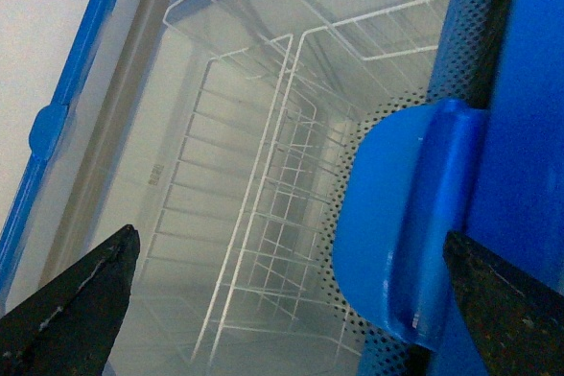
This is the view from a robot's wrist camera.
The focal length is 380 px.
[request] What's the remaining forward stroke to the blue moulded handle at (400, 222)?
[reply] Around 12 millimetres to go.
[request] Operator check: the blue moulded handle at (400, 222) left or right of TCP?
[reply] right
